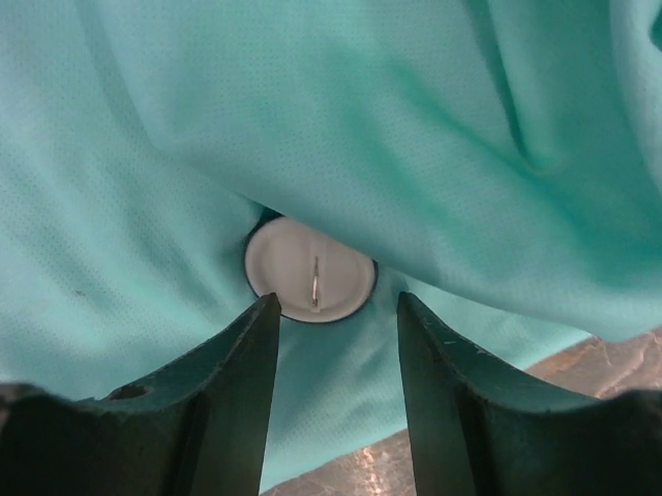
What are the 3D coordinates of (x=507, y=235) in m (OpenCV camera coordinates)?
(0.044, -0.003, 0.110)

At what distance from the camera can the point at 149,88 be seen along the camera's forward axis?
0.345ft

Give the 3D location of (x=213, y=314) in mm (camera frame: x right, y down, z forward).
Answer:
(-41, 23, 156)

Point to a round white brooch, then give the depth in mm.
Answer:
[310,271], 142 mm

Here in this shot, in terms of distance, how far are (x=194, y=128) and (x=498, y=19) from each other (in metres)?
0.079

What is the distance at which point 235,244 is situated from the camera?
0.147m

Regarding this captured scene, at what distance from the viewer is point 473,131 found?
0.382 feet

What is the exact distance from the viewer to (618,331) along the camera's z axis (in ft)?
0.351

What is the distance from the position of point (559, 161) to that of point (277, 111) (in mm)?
71

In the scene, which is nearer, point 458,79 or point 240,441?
point 240,441

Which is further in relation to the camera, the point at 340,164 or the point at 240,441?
the point at 340,164

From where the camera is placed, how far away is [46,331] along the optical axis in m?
0.158

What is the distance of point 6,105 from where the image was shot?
131mm

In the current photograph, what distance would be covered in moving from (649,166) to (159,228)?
0.134 meters

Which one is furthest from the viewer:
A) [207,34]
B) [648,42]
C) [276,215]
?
[276,215]

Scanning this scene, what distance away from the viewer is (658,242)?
3.97 inches

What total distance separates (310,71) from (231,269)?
0.232 feet

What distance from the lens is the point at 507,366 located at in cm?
8.7
